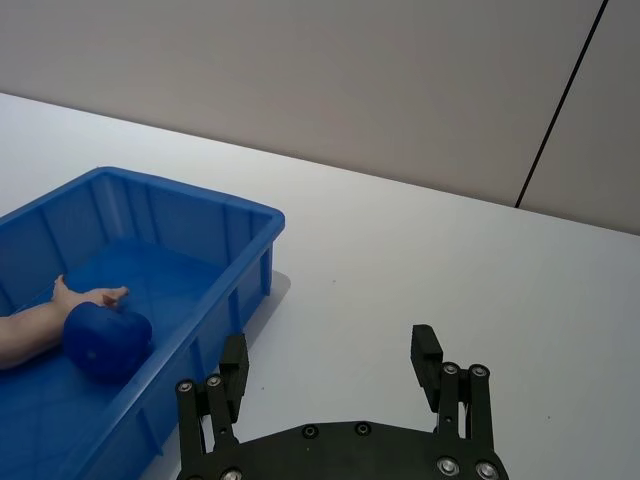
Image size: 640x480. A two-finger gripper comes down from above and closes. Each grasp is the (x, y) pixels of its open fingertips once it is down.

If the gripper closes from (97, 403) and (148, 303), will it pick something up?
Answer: Yes

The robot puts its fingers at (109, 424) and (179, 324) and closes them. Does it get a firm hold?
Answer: No

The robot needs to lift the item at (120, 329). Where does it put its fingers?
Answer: [[71, 396], [145, 305]]

